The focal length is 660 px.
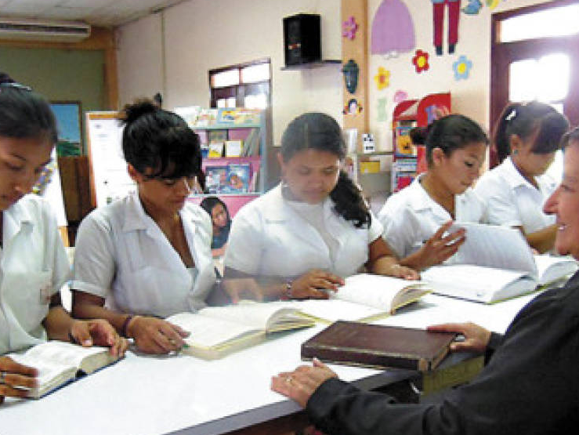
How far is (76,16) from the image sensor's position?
902cm

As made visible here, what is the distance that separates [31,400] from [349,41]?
494 centimetres

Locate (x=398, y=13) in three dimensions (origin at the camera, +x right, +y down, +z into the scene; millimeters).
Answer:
(853, -1595, 5292)

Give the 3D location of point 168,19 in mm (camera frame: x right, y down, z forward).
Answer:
(-1544, -2526, 8517)

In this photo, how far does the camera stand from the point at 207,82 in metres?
7.89

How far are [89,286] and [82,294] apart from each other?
1.1 inches

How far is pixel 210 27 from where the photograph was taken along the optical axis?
25.3ft

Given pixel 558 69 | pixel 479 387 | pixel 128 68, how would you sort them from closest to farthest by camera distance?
pixel 479 387, pixel 558 69, pixel 128 68

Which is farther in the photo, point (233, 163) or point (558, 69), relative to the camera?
point (233, 163)

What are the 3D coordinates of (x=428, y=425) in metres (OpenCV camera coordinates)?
(0.22, 0.34, 1.06)

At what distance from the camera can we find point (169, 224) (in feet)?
6.60

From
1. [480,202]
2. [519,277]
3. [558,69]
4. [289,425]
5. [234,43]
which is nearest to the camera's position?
[289,425]

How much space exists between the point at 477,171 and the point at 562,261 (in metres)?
0.47

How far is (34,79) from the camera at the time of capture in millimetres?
9587

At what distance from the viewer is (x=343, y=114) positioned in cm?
584

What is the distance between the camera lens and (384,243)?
2.41 meters

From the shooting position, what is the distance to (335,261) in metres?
2.28

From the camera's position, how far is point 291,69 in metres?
6.53

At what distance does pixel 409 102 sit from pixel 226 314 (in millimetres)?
3769

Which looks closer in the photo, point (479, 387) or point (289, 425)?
point (479, 387)

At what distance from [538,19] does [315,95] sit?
7.62 ft

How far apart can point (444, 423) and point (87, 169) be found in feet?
24.3

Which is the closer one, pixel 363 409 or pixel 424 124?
pixel 363 409
